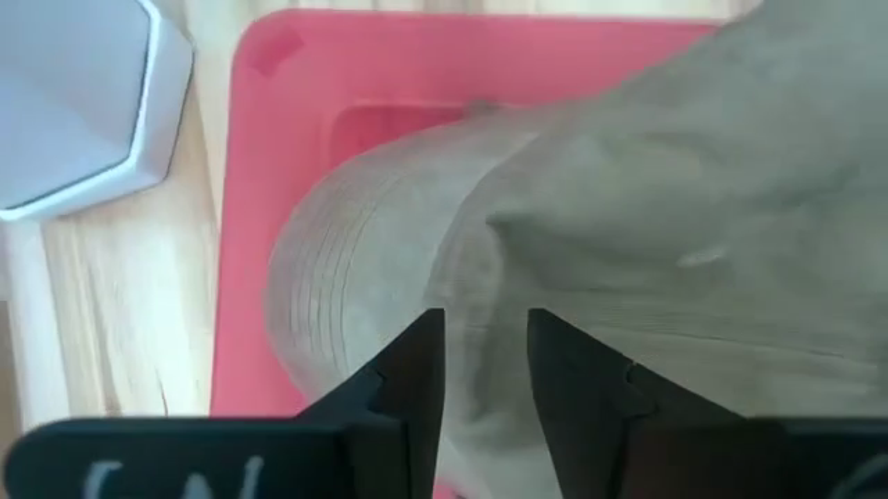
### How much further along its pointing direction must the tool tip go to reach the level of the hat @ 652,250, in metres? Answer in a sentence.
For the fingertips to be even with the hat @ 652,250, the arm must advance 0.009 m.

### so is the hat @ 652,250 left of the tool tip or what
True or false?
false

